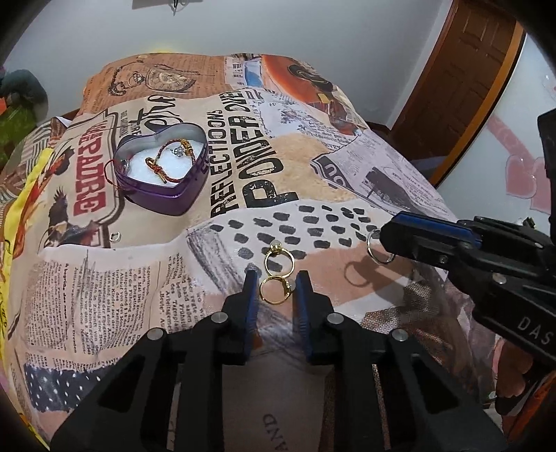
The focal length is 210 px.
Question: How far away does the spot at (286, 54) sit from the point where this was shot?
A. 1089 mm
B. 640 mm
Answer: A

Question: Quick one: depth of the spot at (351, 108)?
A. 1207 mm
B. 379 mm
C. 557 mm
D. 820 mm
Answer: C

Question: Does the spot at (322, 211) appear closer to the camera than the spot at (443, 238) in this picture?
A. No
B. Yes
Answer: A

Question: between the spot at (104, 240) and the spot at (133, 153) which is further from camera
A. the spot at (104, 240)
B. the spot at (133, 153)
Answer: B

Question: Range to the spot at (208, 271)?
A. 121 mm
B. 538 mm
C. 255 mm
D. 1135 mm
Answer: A

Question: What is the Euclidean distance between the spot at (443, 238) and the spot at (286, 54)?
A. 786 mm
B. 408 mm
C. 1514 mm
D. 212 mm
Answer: C

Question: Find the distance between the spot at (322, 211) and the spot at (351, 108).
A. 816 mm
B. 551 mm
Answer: B

